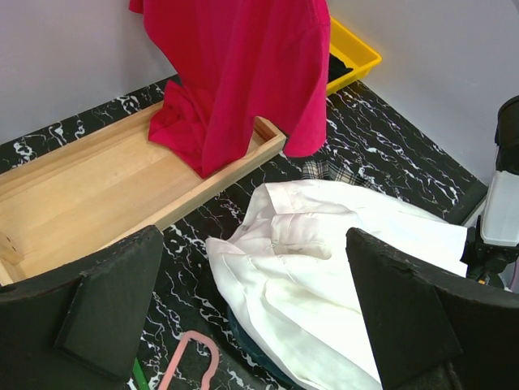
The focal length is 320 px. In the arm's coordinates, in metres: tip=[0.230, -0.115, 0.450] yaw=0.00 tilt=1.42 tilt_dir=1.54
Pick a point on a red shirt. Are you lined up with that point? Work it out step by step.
Red shirt: at (233, 83)
Where the gripper would land if lowered straight down: (214, 347)
Gap right in the image ≈ -0.011 m, after correcting for the viewing angle (in raw pixels, the point is right of the landing spot)
Gap up in the image ≈ 0.320 m
Image right, in the arm's axes = (cos(yaw), sin(yaw)) = (cos(0.00), sin(0.00)) = (1.000, 0.000)
Image up, in the arm's axes = (-sin(yaw), cos(yaw)) = (0.000, 1.000)
Move = gap right × image right + gap up × image up = -0.011 × (1.000, 0.000) + 0.320 × (0.000, 1.000) = (-0.011, 0.320) m
Goal = tip + move = (0.230, -0.115) + (-0.011, 0.320) = (0.219, 0.205) m
Length of the move = √((-0.011)² + 0.320²) = 0.320 m
Lined up (within 0.02 m)? 0.320 ≥ 0.02, so no
